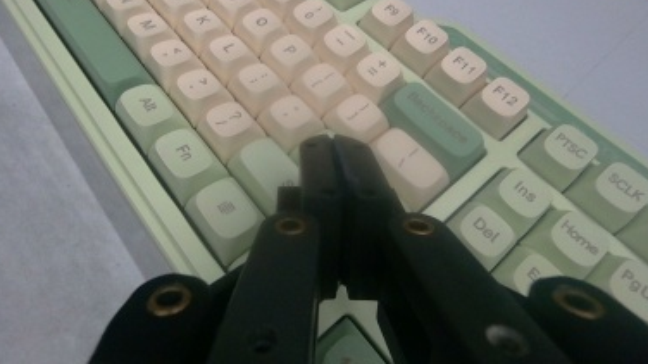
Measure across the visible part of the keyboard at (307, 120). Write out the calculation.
Real size ≈ 21.5 cm
Edge pixels: (58, 89), (645, 162)
Size in the image = sqrt((645 - 58)^2 + (162 - 89)^2) = 592 px
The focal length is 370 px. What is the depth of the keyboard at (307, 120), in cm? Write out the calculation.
Depth = focal length * real size / size in the image = 370 * 21.5 / 592 = 13.4 cm
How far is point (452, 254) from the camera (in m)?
0.063
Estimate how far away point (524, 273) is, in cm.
10.1
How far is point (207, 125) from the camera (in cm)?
12.2
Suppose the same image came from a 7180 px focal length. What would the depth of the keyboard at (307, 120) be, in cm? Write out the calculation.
Depth = focal length * real size / size in the image = 7180 * 21.5 / 592 = 260.8 cm
